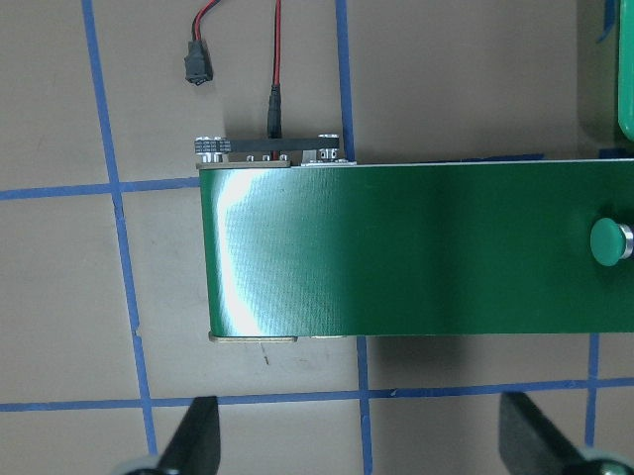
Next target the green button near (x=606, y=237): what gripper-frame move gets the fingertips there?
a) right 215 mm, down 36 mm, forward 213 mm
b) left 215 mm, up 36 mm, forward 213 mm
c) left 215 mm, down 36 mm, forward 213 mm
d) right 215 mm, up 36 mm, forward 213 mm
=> d) right 215 mm, up 36 mm, forward 213 mm
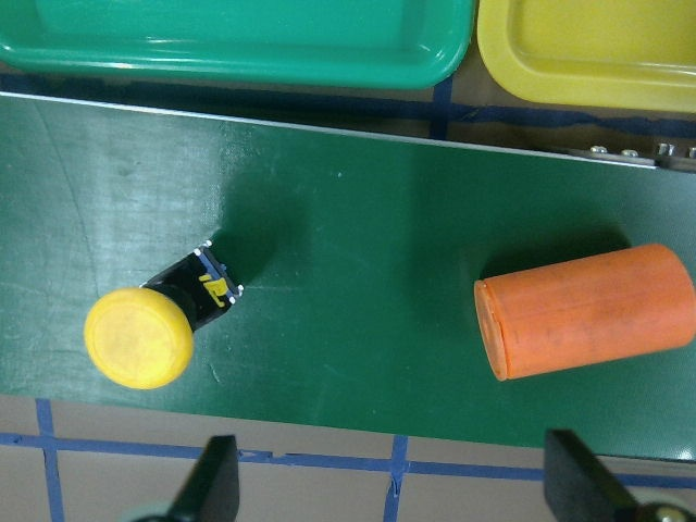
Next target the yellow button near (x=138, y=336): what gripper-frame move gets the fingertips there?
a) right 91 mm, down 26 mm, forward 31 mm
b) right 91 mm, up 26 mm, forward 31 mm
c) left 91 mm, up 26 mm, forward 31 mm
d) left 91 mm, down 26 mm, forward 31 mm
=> c) left 91 mm, up 26 mm, forward 31 mm
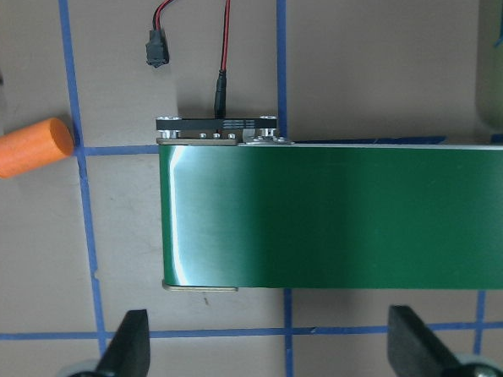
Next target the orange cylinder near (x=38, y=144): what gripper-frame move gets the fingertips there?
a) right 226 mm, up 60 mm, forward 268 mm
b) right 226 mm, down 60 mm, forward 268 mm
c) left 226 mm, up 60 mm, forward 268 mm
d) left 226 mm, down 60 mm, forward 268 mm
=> c) left 226 mm, up 60 mm, forward 268 mm
